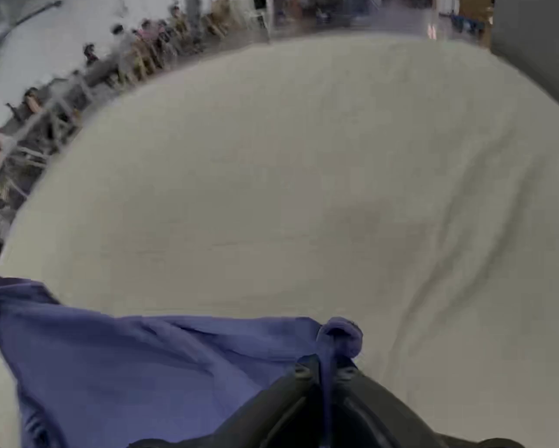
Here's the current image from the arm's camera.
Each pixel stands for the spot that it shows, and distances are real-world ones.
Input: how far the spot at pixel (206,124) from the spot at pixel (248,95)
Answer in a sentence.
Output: The spot at pixel (206,124) and the spot at pixel (248,95) sit about 11.4 centimetres from each other.
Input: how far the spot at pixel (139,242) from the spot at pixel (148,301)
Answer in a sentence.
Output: The spot at pixel (139,242) and the spot at pixel (148,301) sit about 9.4 centimetres from each other.
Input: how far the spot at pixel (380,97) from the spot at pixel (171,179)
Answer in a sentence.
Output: The spot at pixel (380,97) and the spot at pixel (171,179) sit about 36.7 centimetres from each other.
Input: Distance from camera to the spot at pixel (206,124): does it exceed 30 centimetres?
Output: yes
